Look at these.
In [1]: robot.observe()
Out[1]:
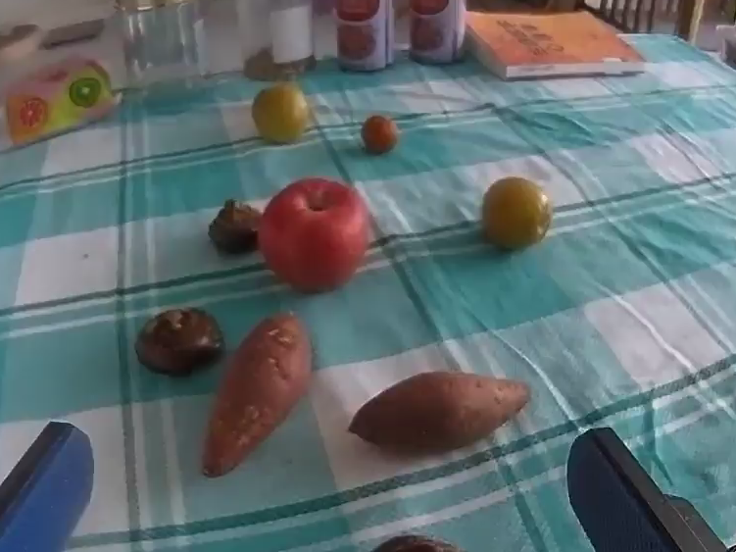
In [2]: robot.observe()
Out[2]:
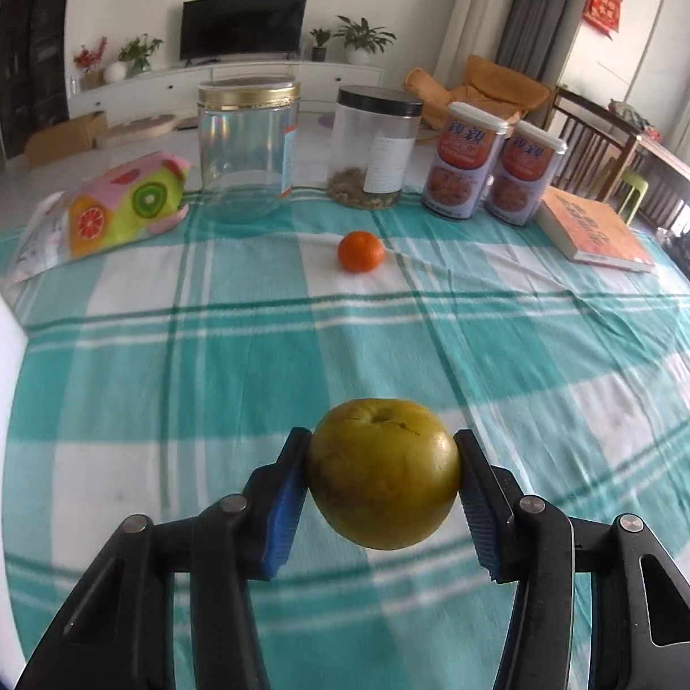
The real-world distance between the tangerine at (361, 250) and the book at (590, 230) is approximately 33 cm.
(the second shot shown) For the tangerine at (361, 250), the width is 4 cm.
